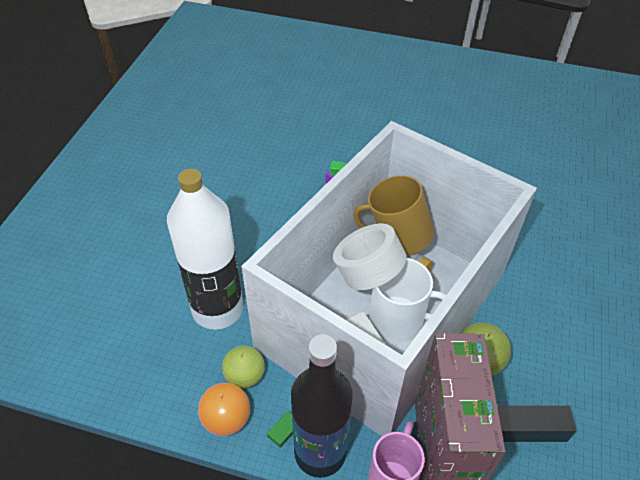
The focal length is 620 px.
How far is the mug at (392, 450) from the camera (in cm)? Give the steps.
True span ≈ 6.6 cm
Edge pixels: (374, 450), (422, 450)
Span in pixels = 422 − 374 = 48 px
Distance from the camera = focal length × true span / span in pixels = 620 × 6.6 / 48 = 85.2 cm
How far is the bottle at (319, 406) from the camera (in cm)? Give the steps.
True span ≈ 7.2 cm
Edge pixels: (291, 406), (351, 406)
Span in pixels = 351 − 291 = 60 px
Distance from the camera = focal length × true span / span in pixels = 620 × 7.2 / 60 = 74.4 cm
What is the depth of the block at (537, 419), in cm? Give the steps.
True span ≈ 5.2 cm
Edge pixels: (537, 405), (537, 441)
Span in pixels = 441 − 405 = 36 px
Distance from the camera = focal length × true span / span in pixels = 620 × 5.2 / 36 = 89.6 cm
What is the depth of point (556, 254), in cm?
114.5
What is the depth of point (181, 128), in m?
1.360
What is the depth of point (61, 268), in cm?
111.5
